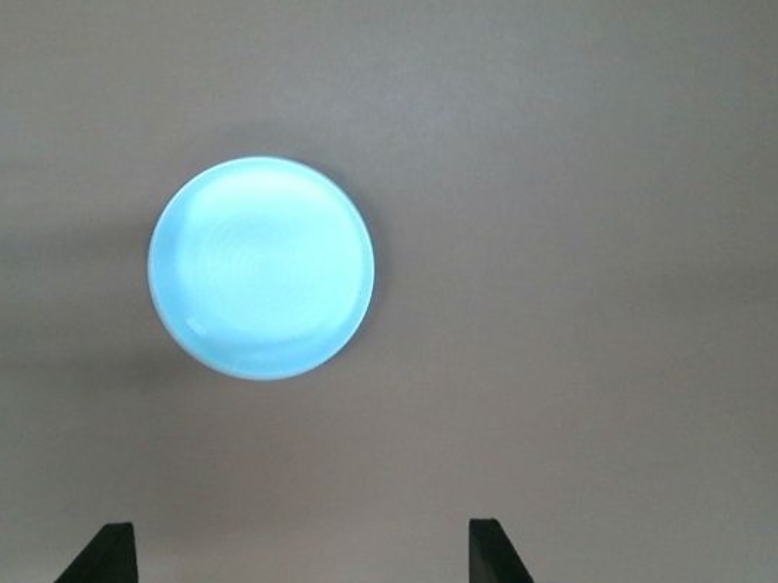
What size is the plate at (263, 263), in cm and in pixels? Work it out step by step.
Actual size ~ 18.7 cm
Edges: (148, 268), (373, 268)
Apparent size = 373 - 148 = 225 px
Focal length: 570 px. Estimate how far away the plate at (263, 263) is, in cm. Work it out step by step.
Depth = focal length * actual size / apparent size = 570 * 18.7 / 225 = 47.4 cm
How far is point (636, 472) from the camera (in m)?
0.552
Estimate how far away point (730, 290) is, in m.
0.505
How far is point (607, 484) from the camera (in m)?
0.554
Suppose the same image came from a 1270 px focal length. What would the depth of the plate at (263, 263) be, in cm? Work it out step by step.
Depth = focal length * actual size / apparent size = 1270 * 18.7 / 225 = 105.6 cm
